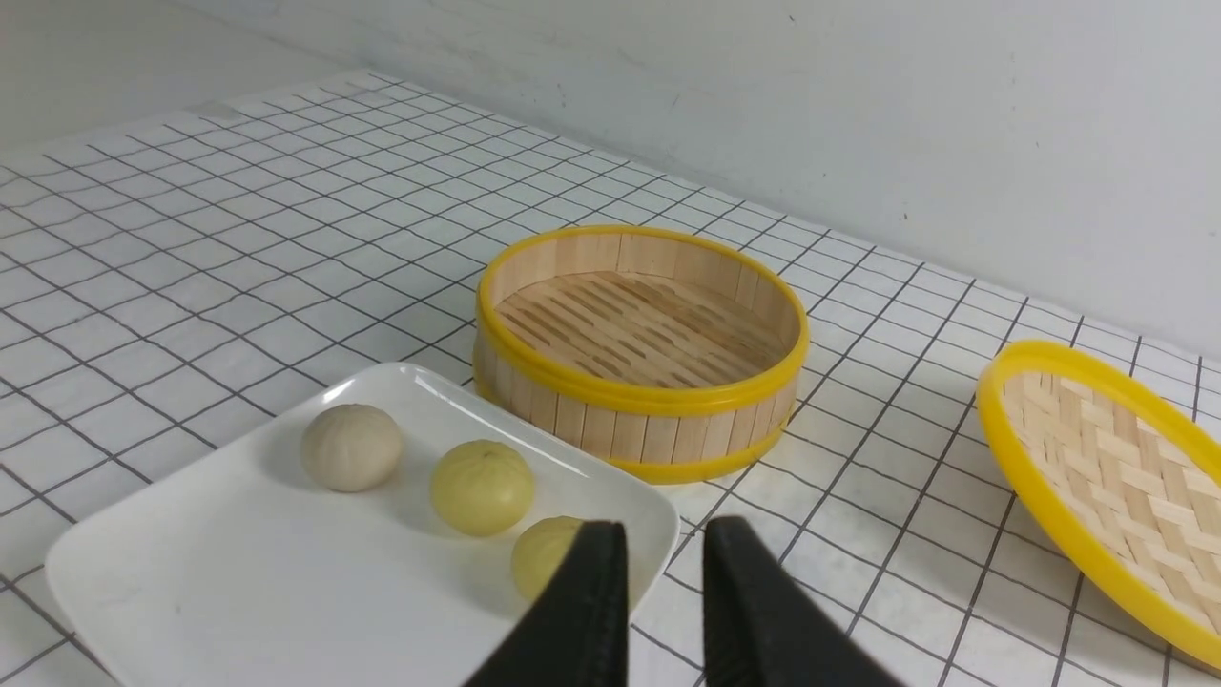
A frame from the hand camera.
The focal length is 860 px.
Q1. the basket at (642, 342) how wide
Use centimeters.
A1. 20.5 centimeters.

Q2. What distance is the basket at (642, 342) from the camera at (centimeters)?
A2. 59.2 centimeters.

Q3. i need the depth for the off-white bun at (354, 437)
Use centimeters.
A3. 47.1 centimeters.

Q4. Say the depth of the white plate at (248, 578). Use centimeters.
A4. 43.0 centimeters.

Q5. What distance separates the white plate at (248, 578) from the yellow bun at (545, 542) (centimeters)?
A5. 15.0 centimeters.

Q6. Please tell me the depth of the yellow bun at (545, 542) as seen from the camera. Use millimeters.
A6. 414 millimeters.

